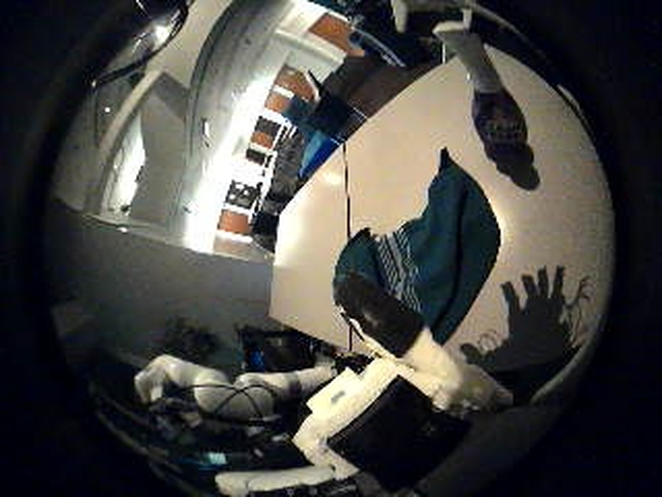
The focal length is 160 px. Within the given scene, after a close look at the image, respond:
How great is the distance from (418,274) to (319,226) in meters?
0.494

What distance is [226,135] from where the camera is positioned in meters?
3.921

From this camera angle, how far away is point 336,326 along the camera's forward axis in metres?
0.449

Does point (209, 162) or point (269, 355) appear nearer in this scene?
point (269, 355)

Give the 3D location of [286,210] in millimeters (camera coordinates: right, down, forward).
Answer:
(-344, -279, 1235)

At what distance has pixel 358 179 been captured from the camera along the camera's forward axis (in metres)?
0.537

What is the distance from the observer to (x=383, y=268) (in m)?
0.335

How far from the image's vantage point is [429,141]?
315 mm

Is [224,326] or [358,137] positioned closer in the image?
[358,137]

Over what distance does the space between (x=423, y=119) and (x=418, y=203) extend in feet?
0.921

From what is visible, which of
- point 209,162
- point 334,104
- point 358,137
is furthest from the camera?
point 209,162

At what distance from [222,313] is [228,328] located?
225 mm

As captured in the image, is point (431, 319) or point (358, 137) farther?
point (358, 137)

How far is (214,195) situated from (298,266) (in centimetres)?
494.1

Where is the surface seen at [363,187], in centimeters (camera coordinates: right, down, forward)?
(11.4, -19.3, 50.8)

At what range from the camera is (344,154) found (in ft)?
2.184

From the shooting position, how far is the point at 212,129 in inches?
127.03

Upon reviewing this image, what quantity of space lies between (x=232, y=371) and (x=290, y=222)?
240.8 centimetres

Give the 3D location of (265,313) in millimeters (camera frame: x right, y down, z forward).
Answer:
(-882, 960, 2001)

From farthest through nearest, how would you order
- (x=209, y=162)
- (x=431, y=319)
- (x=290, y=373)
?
(x=209, y=162) → (x=290, y=373) → (x=431, y=319)

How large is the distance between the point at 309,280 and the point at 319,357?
1.038 ft

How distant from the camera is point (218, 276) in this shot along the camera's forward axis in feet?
5.585

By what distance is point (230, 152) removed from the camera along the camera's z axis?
4.147m
